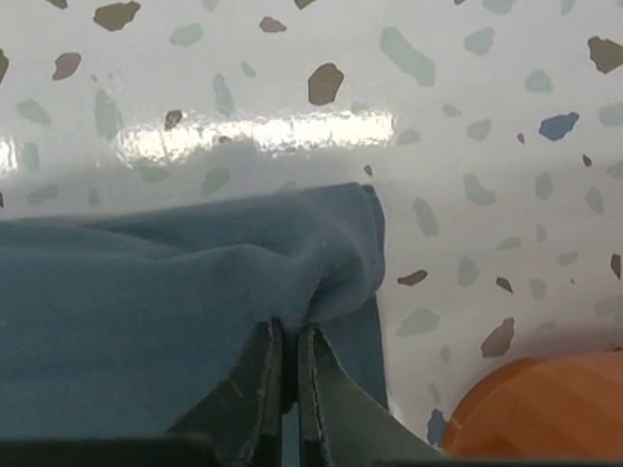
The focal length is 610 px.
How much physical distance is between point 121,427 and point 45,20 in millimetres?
166

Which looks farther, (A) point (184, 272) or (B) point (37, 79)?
(B) point (37, 79)

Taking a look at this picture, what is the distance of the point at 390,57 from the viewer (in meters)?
0.268

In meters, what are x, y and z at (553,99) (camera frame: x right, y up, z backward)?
(0.110, 0.061, -0.281)

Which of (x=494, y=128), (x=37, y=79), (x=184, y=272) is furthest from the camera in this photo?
(x=494, y=128)

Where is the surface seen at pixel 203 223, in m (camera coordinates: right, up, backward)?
(-0.046, 0.004, -0.256)

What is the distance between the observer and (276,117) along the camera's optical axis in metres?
0.264

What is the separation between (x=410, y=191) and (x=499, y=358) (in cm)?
9.4

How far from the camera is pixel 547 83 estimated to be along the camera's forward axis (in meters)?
0.280

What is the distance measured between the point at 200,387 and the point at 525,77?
19.6 cm

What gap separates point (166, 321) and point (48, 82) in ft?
0.377

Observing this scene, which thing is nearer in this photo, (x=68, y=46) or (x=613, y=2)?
(x=68, y=46)

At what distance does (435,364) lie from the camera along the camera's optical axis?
0.944ft

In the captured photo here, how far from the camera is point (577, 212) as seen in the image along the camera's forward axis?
289 millimetres

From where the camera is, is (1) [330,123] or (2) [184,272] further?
(1) [330,123]

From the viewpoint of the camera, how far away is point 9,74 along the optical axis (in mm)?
247

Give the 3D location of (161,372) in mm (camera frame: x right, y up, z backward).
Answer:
(-56, -52, -221)

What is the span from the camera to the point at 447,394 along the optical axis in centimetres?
29.0

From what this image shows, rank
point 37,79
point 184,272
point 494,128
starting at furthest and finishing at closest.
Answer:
1. point 494,128
2. point 37,79
3. point 184,272

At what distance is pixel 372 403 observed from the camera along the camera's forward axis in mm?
91

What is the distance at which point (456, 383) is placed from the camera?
0.290 metres

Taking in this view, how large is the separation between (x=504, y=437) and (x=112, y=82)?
0.706 ft

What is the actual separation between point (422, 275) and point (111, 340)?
141mm
